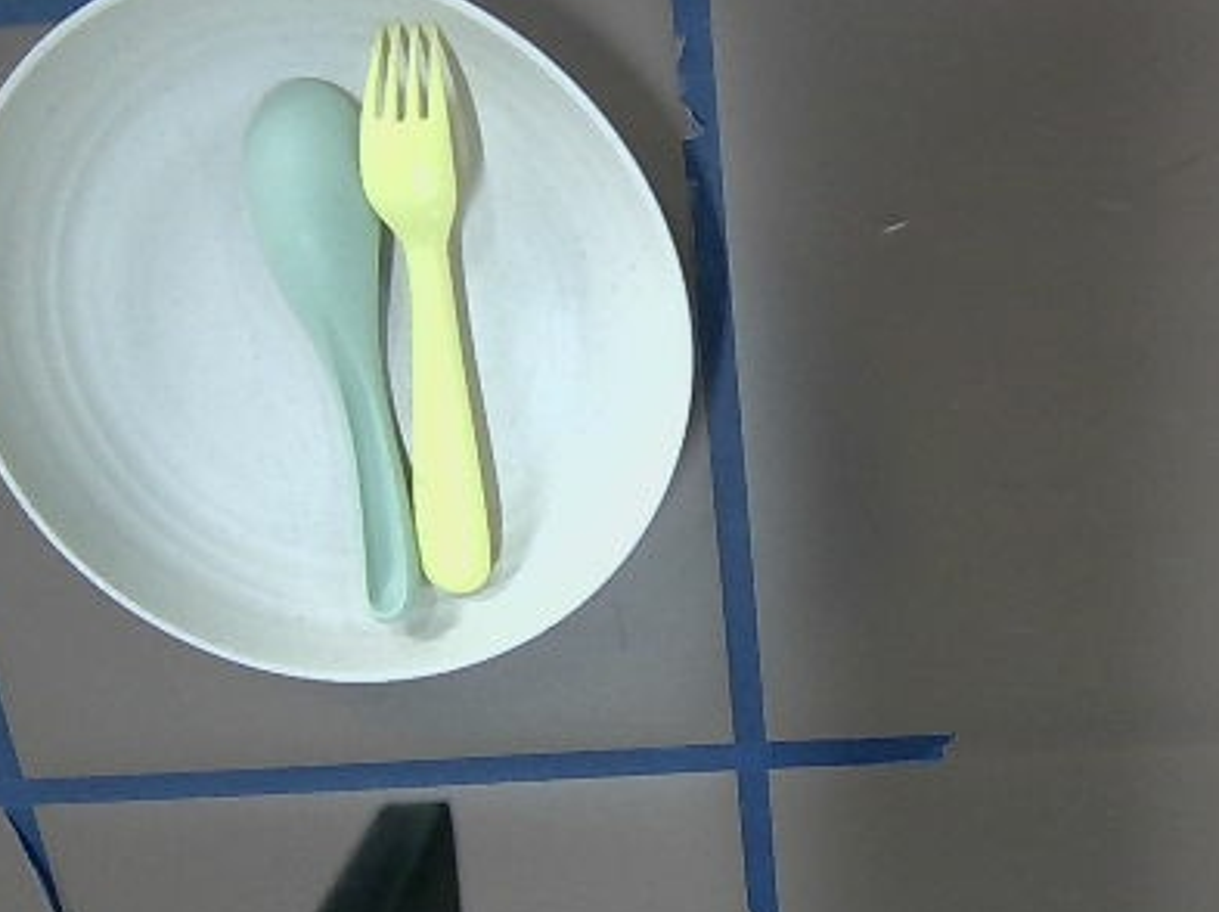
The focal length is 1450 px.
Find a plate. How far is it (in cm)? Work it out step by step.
Pixel: (110, 361)
Opposite edges: (39, 41), (592, 593)
Span in the image = sqrt((592 - 39)^2 + (593 - 41)^2) = 781 px
Actual span ≈ 19.8 cm
Depth = focal length * actual span / span in the image = 1450 * 19.8 / 781 = 36.8 cm
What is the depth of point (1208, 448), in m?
0.417
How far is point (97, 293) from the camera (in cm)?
39.9
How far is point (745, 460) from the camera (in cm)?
42.1
